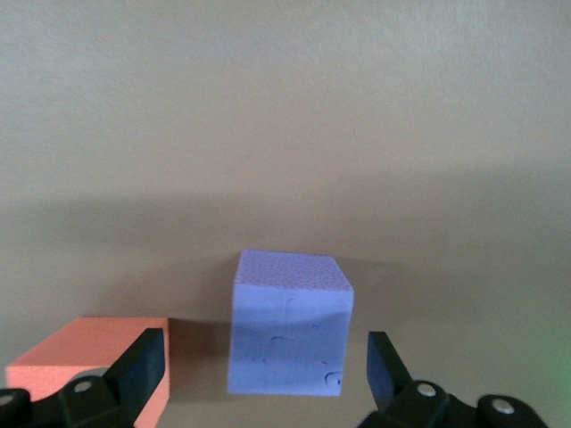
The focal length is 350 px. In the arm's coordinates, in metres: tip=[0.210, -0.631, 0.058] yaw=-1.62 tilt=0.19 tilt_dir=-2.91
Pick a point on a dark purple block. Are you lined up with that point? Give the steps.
Dark purple block: pixel (290, 324)
Going straight down, the gripper lands at: (266, 339)
Offset right in the picture ~ 0.013 m
Offset up in the picture ~ 0.009 m
Picture right, in the arm's axes = (cos(yaw), sin(yaw)) = (cos(-1.62), sin(-1.62)) = (-0.049, -0.999)
Picture up, in the arm's axes = (-sin(yaw), cos(yaw)) = (0.999, -0.049)
Move = offset right * picture right + offset up * picture up = 0.013 * (-0.049, -0.999) + 0.009 * (0.999, -0.049) = (0.008, -0.013) m
Goal = tip + move = (0.210, -0.631) + (0.008, -0.013) = (0.218, -0.644) m
Distance to move = sqrt(0.008**2 + (-0.013)**2) = 0.015 m
Lined up (within 0.02 m)? 0.015 < 0.02, so yes
